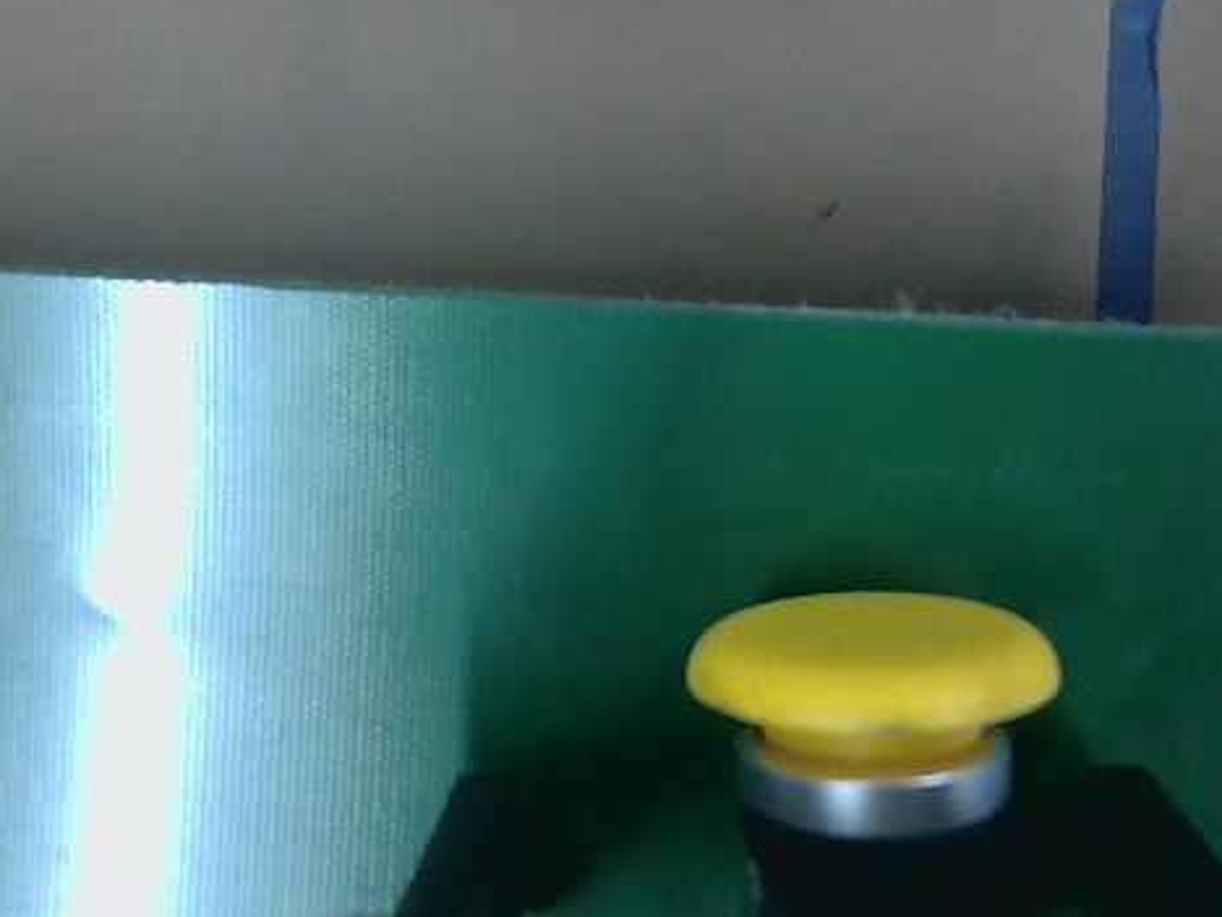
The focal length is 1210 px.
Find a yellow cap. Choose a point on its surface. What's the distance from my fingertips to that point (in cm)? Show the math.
Where the fingertips would meet: at (797, 821), depth ~ 16.0 cm
Yellow cap: at (868, 683), depth ~ 12.5 cm
Forward = object depth - fingertip depth = 12.5 - 16.0 = -3.5 cm
Right of the fingertips ~ 0.5 cm
Down from the fingertips ~ -2.7 cm
Straight-line distance = sqrt(forward**2 + right**2 + down**2) = sqrt((-3.5)**2 + 0.5**2 + (-2.7)**2) = 4.4 cm
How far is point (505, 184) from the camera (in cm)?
22.4
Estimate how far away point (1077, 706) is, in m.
0.150
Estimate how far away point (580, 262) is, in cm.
22.3
